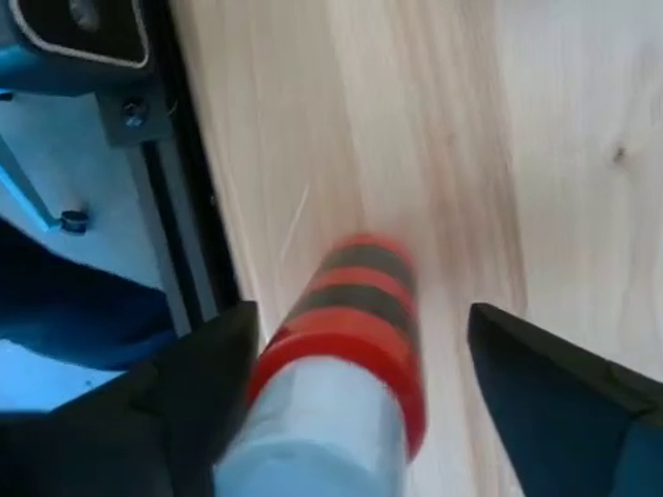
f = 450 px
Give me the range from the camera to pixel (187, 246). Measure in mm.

159 millimeters

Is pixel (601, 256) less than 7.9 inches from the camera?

Yes

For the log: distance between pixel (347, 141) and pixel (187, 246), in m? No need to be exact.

0.07 meters

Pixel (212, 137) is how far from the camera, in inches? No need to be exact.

6 inches

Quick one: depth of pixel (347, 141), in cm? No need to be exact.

14 centimeters

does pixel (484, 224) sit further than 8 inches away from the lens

No

